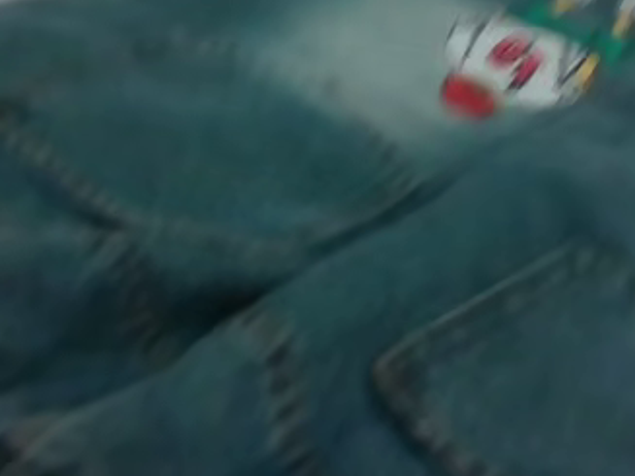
**Question:** What's the difference between how far the spot at pixel (x=167, y=185) is and how far the spot at pixel (x=267, y=348) is from the camera?
A. 13 cm
B. 6 cm
C. 3 cm
D. 27 cm
**Answer:** B. 6 cm

**Question:** Depth reading at the spot at pixel (x=525, y=156)?
A. 41 cm
B. 112 cm
C. 68 cm
D. 25 cm
**Answer:** A. 41 cm

**Question:** Has the spot at pixel (x=212, y=80) got more than 20 cm of space between it and the camera?
A. Yes
B. No
**Answer:** A. Yes

**Question:** Quick one: depth of the spot at pixel (x=117, y=8)?
A. 76 cm
B. 25 cm
C. 44 cm
**Answer:** C. 44 cm

**Question:** From this vantage point, how far off is the spot at pixel (x=515, y=340)?
A. 18 cm
B. 35 cm
**Answer:** B. 35 cm

**Question:** Could you estimate how far the spot at pixel (x=22, y=422) is from the camera?
A. 27 cm
B. 12 cm
C. 127 cm
D. 58 cm
**Answer:** A. 27 cm

**Question:** What is the distance between the spot at pixel (x=515, y=340) and the spot at pixel (x=212, y=80), measured point to point?
A. 8 cm
B. 27 cm
C. 14 cm
D. 4 cm
**Answer:** C. 14 cm

